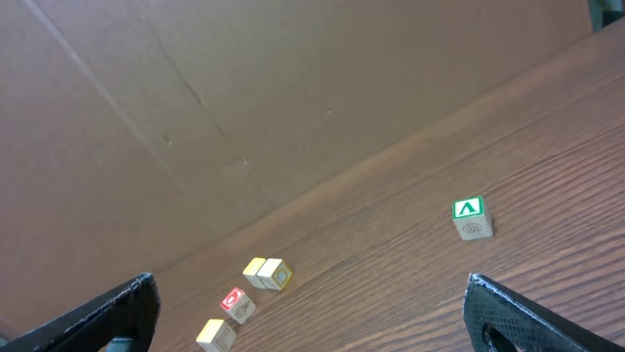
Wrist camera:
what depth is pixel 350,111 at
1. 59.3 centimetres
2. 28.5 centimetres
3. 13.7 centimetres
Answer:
1
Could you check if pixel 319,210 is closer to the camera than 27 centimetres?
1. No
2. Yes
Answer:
1
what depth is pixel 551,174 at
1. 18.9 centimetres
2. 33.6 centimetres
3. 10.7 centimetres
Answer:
2
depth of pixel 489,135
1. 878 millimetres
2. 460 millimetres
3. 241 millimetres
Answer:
2
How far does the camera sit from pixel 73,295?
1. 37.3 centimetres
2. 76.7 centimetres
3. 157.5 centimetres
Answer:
2
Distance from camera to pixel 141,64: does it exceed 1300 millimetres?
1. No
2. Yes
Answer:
1
